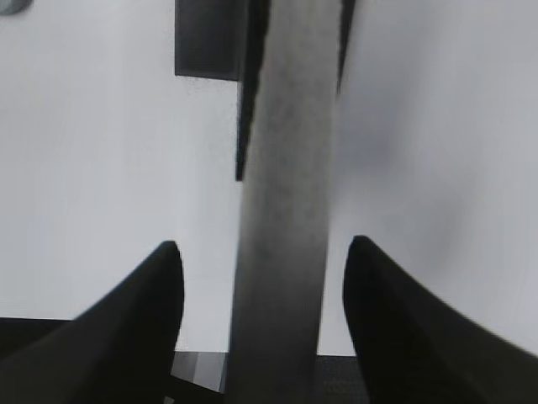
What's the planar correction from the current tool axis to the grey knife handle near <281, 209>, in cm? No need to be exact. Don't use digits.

zero centimetres to the right, then four centimetres up

